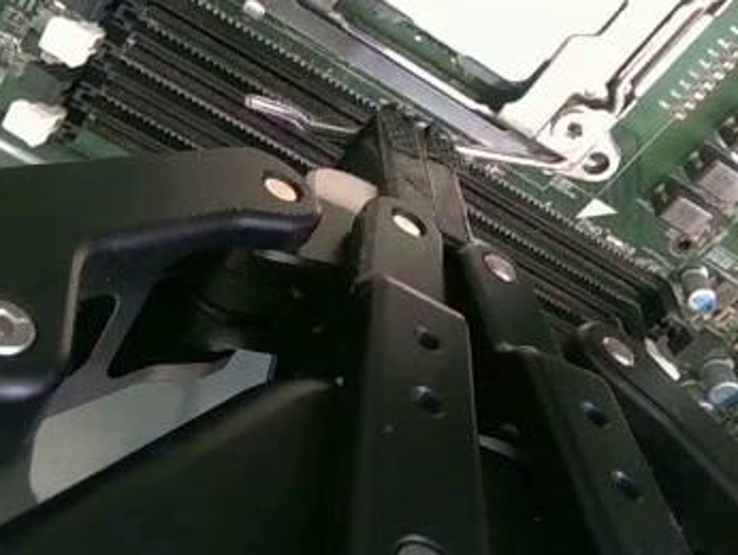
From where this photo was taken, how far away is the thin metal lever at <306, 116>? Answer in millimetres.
~177 millimetres
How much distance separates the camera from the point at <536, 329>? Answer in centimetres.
~11.4 centimetres
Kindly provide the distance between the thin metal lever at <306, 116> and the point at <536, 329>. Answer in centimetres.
~8.3 centimetres
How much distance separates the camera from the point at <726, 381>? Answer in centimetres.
~21.3 centimetres
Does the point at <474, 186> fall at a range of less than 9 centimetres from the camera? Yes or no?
no
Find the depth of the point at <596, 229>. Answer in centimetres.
~19.5 centimetres
